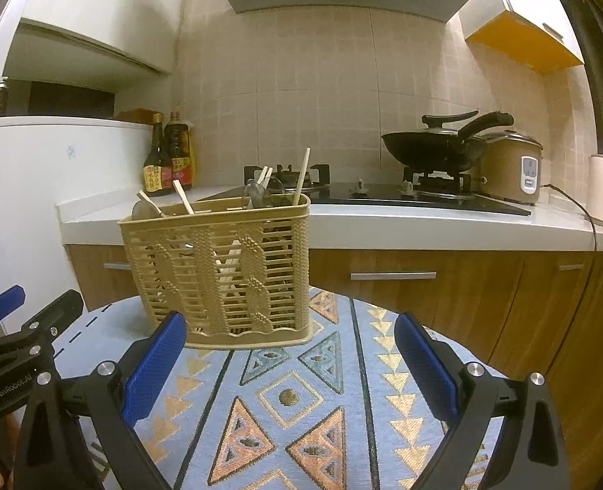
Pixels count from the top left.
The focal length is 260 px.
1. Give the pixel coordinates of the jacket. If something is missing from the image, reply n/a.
n/a
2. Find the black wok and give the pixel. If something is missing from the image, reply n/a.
x=436, y=144
